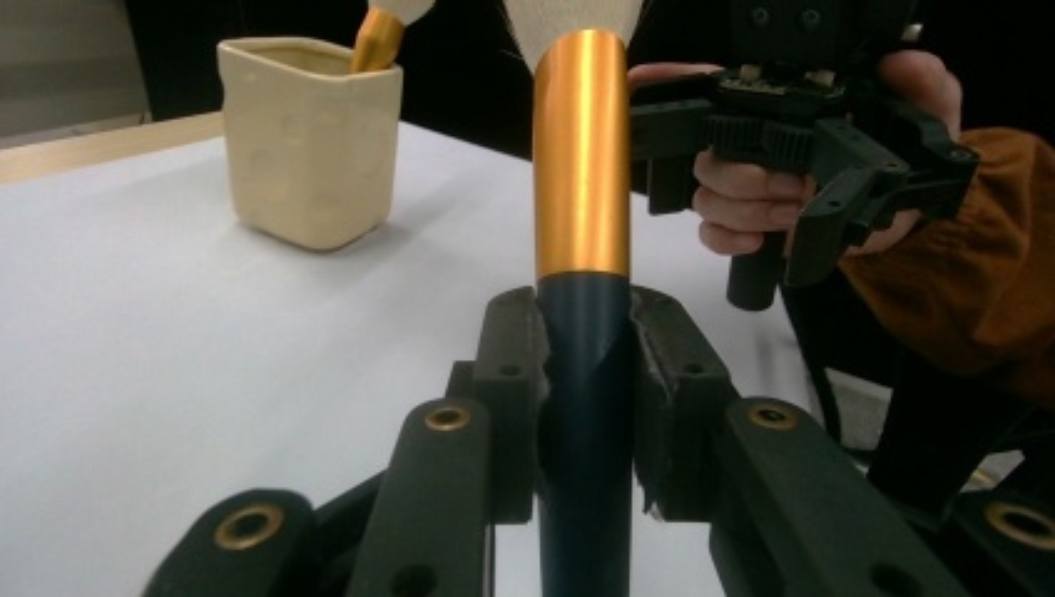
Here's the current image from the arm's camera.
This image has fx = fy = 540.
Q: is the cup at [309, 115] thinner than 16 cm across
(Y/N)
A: Y
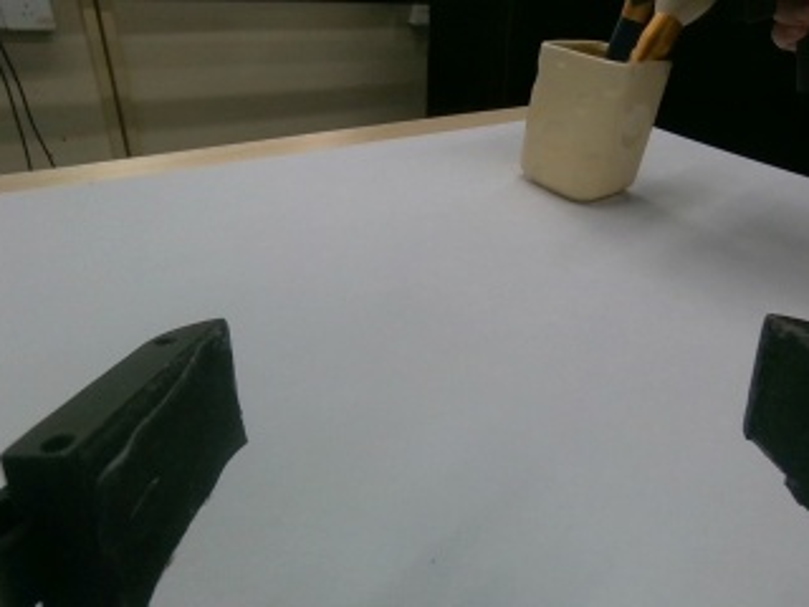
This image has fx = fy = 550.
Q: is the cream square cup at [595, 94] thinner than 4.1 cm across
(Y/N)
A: N
